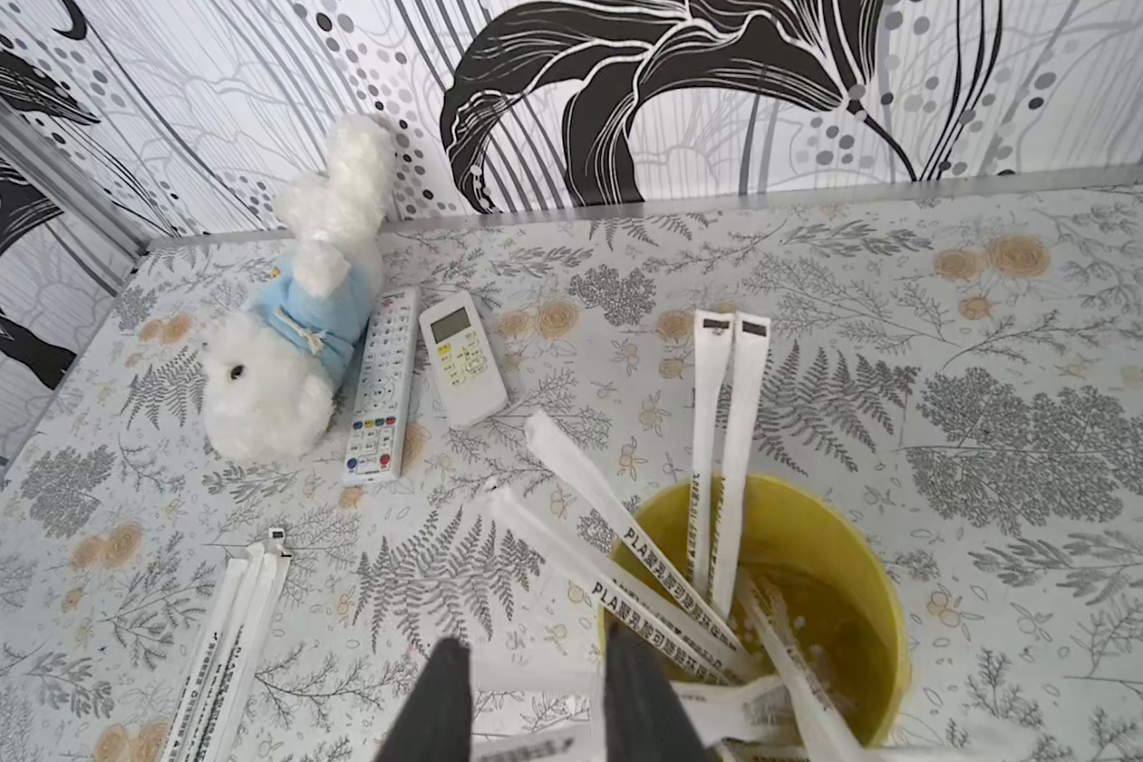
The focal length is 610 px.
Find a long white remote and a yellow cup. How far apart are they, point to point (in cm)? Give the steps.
Long white remote: at (386, 364), depth ≈ 55.1 cm
Yellow cup: at (797, 534), depth ≈ 28.4 cm
Gap across the image ≈ 26.4 cm
Depth gap = 55.1 - 28.4 = 26.7 cm
Straight-line distance = √(gap across the image² + depth gap²) = √(26.4² + 26.7²) = 37.5 cm
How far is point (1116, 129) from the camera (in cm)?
46.6
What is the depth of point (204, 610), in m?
0.496
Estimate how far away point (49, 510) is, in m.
0.609
